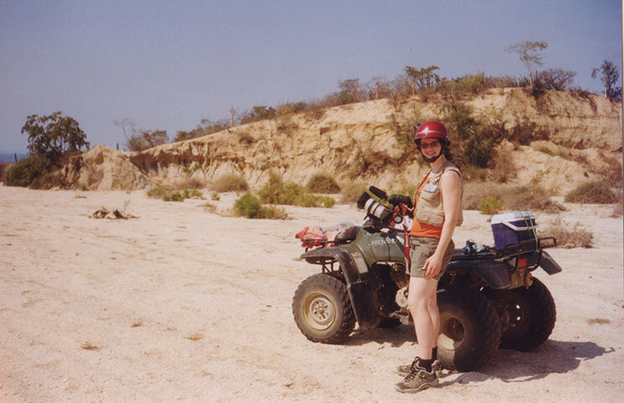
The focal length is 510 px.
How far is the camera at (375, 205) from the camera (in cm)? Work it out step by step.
Edges: (360, 197), (387, 217)
Actual size ~ 29.3 cm
Size in pixels = sqrt((387 - 360)**2 + (217 - 197)**2) = 34 px
Depth = focal length * actual size / size in pixels = 510 * 29.3 / 34 = 439.5 cm
